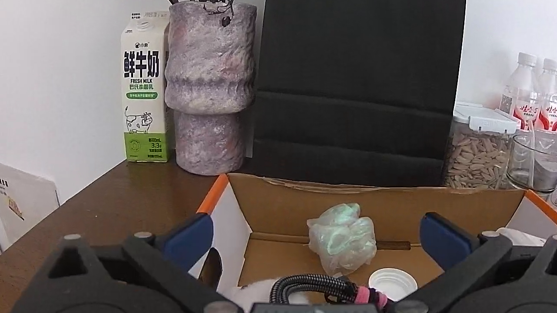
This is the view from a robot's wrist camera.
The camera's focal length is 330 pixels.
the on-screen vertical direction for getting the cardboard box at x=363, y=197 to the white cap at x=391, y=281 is down
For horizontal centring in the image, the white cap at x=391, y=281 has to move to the left.
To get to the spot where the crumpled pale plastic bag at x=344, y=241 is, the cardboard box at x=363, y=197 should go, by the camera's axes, 0.022 meters to the left, 0.029 meters down and 0.046 meters back.
